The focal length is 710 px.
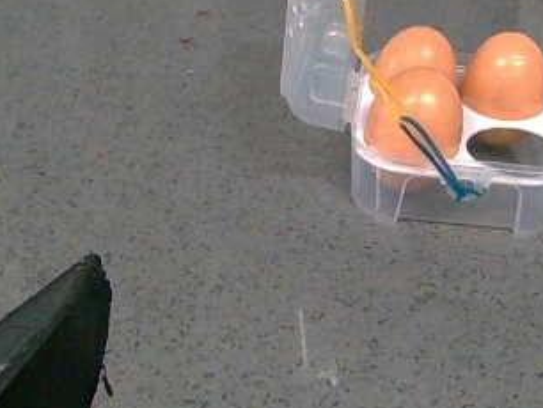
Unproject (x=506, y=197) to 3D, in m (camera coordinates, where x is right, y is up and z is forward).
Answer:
(0.099, 0.003, 0.294)

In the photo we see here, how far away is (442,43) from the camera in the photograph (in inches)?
13.03

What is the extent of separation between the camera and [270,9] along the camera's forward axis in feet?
1.66

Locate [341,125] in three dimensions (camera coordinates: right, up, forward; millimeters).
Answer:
(31, 35, 306)

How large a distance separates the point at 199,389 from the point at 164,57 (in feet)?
0.82

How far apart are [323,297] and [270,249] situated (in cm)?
3.5

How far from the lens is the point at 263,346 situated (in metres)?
0.26

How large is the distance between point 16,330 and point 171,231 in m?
0.23

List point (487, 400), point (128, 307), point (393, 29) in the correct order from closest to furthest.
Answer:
1. point (487, 400)
2. point (128, 307)
3. point (393, 29)

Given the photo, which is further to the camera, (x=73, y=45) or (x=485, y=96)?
(x=73, y=45)

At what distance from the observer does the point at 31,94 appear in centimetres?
40.5

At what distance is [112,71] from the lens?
42.9cm

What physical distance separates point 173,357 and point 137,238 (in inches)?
2.64

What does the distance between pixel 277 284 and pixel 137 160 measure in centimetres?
11.0

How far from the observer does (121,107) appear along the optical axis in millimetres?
394

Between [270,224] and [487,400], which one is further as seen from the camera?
[270,224]

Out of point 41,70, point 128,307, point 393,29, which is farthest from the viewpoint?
point 393,29

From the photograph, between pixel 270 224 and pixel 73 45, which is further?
pixel 73 45

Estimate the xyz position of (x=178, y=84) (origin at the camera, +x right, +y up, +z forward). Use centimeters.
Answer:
(-5.4, 7.0, 41.4)

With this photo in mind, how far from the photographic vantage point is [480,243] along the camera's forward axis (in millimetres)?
303

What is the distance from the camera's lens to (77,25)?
0.48 m

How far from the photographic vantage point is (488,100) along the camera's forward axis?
12.71 inches

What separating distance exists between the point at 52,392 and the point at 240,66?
362 millimetres
